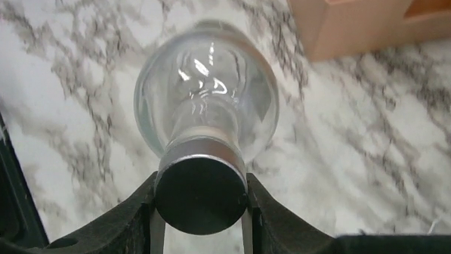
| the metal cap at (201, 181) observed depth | 11.3 centimetres |
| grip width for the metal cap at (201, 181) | 3.2 centimetres |
